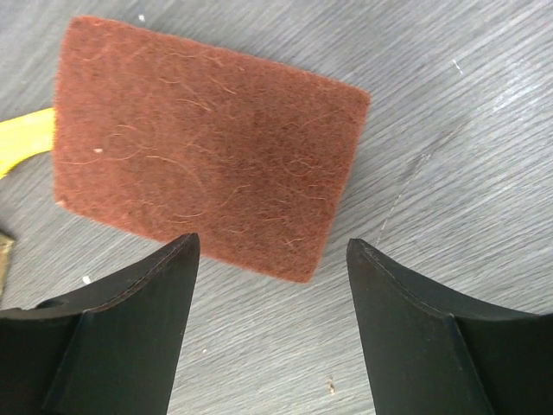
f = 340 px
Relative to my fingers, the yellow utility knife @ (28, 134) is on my left.
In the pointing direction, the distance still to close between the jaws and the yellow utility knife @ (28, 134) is 8.0 centimeters.
